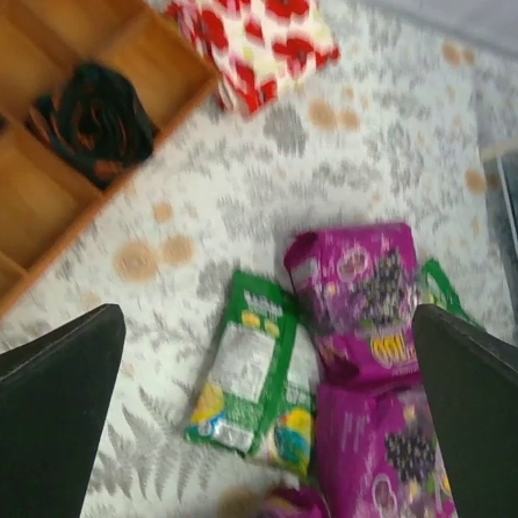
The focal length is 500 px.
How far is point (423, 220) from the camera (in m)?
0.639
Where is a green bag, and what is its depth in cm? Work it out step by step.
Location: (249, 367)
Endpoints: (244, 457), (292, 298)
Size in pixels = sqrt((292 - 244)^2 + (457 - 298)^2) = 166 px
True size ≈ 15.3 cm
Distance = focal length * true size / size in pixels = 500 * 15.3 / 166 = 46.1 cm
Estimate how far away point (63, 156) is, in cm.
37.5
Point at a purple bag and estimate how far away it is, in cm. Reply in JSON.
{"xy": [360, 292], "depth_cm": 49.4}
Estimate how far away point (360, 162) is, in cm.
60.8
